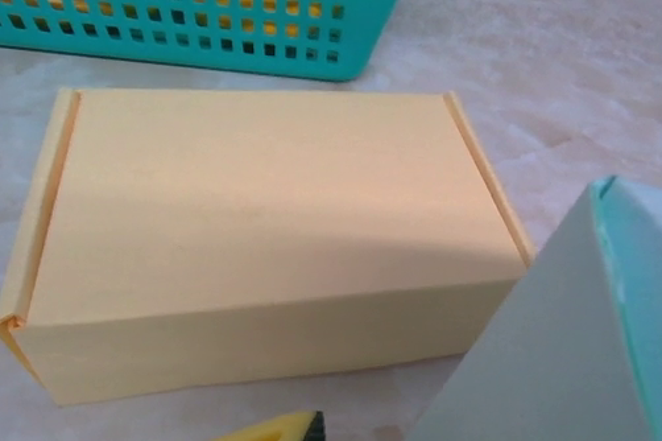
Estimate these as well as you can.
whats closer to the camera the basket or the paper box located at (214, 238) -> paper box
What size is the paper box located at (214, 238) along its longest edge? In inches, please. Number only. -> 5.9
